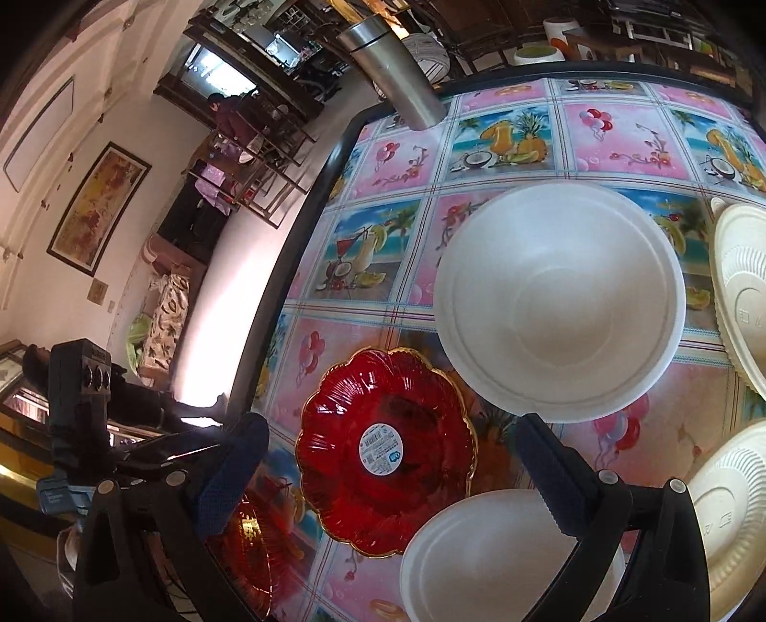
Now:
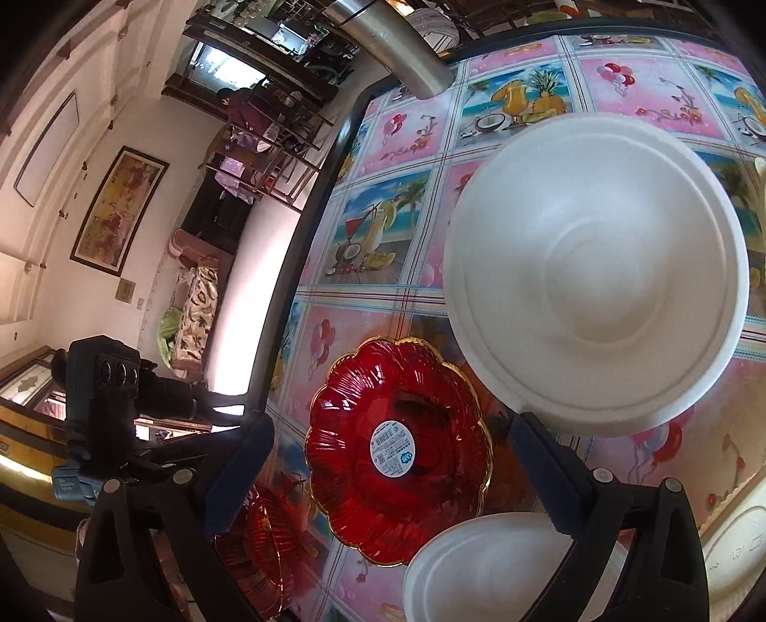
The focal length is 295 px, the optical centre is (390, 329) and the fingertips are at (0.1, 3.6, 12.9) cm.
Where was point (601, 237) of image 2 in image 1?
[568, 275]
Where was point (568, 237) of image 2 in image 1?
[541, 274]
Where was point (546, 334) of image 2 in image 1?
[521, 345]
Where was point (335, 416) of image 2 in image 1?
[326, 420]
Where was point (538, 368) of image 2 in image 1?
[516, 371]
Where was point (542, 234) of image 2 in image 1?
[520, 271]
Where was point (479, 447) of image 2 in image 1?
[465, 444]
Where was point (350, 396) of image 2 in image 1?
[341, 402]
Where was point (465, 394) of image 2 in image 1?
[451, 397]
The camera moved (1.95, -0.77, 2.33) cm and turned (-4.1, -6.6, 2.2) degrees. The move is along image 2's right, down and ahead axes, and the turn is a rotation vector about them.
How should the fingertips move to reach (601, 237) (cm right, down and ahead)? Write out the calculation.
Match in image 1: (568, 275)
Lens distortion: too large to triangulate
Estimated depth: about 12.2 cm
Right of the camera: about 11.2 cm
Down from the camera: about -4.9 cm
Offset = (right, down, depth) - fingertips = (11.2, -4.9, 12.2) - (0.1, 3.6, 12.9) = (11.1, -8.5, -0.7) cm
Is that point where the fingertips would close? no
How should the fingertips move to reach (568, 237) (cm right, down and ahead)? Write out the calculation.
Match in image 1: (541, 274)
Lens distortion: too large to triangulate
Estimated depth: about 13.4 cm
Right of the camera: about 9.7 cm
Down from the camera: about -5.0 cm
Offset = (right, down, depth) - fingertips = (9.7, -5.0, 13.4) - (0.1, 3.6, 12.9) = (9.6, -8.6, 0.5) cm
Is that point where the fingertips would close? no
